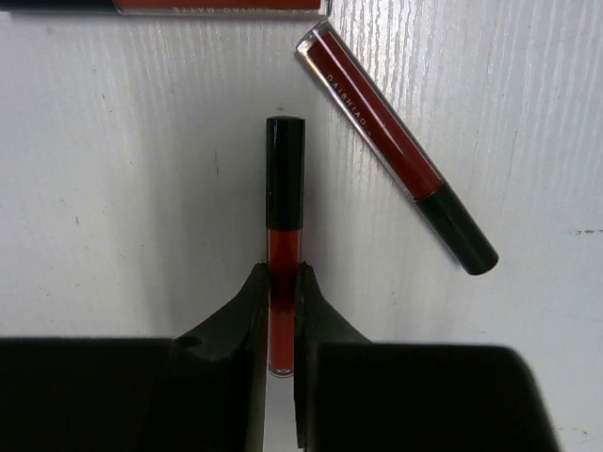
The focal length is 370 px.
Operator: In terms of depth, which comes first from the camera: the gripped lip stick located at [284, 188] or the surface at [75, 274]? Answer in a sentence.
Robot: The gripped lip stick located at [284, 188] is closer.
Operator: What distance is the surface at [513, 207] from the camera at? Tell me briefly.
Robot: Close to 5.4 inches.
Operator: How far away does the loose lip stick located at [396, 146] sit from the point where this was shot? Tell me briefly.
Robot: Close to 4.8 inches.
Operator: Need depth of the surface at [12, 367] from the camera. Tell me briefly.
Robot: Maybe 1.3 inches.
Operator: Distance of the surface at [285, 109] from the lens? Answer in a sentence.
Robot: The depth is 5.0 inches.
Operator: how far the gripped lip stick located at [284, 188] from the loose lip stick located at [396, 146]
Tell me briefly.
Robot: Roughly 1.6 inches.
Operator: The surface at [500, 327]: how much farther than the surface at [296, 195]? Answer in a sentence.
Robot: That's about 1.2 inches.
